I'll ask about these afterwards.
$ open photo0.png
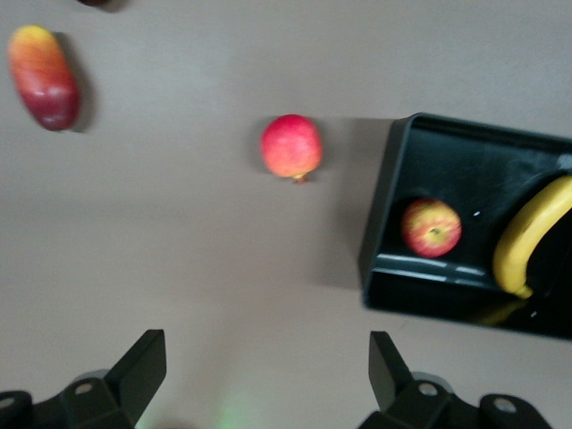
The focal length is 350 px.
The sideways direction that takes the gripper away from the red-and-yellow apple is left.
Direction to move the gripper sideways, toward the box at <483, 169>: right.
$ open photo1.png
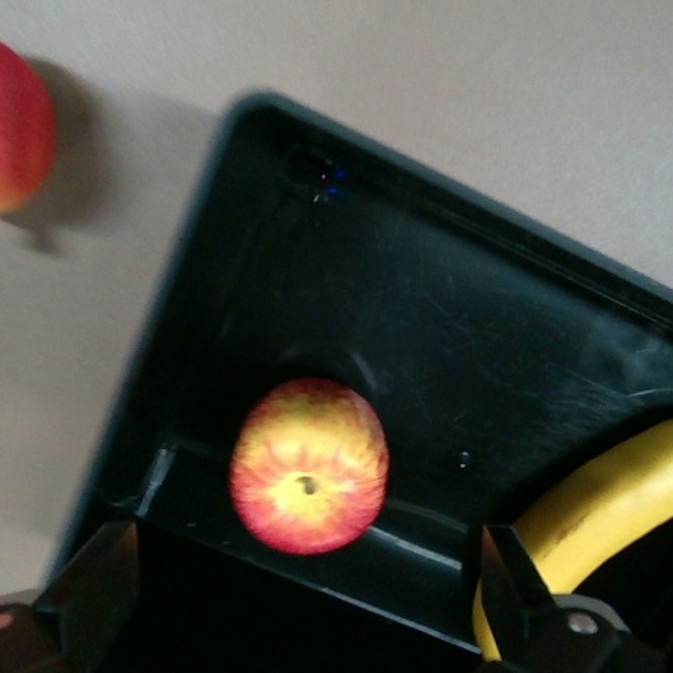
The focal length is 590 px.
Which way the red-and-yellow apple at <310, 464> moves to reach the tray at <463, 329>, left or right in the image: right.
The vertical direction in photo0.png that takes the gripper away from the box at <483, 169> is down.
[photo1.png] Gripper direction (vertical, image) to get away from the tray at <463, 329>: down.
